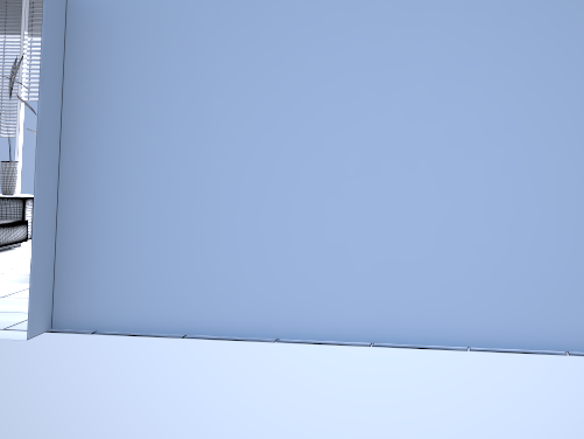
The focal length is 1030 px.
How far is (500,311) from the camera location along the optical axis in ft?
21.5

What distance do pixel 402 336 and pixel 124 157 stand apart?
2165mm

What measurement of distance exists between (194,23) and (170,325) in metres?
1.97

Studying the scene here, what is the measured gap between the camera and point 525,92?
6.41 m

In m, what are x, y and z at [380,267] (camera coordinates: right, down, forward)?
(0.57, 0.31, 6.67)

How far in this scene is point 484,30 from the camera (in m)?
6.42

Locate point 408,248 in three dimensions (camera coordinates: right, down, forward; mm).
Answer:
(743, 184, 6628)

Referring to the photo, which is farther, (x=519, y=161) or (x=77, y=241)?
(x=77, y=241)

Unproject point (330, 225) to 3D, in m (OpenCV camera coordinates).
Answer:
(0.25, 0.04, 6.71)

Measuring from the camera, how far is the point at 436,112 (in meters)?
6.53

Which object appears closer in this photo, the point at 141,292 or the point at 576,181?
the point at 576,181

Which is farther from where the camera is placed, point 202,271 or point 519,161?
point 202,271

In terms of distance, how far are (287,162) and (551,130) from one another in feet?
5.63

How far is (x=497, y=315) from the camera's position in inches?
258

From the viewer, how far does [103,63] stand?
6922 mm

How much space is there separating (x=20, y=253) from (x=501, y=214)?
625cm

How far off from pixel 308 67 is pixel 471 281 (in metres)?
1.72

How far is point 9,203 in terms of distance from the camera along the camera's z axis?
38.4 ft

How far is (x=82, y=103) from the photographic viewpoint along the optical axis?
6966 millimetres

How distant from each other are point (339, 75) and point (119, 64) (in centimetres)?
149

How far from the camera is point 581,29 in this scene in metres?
6.31
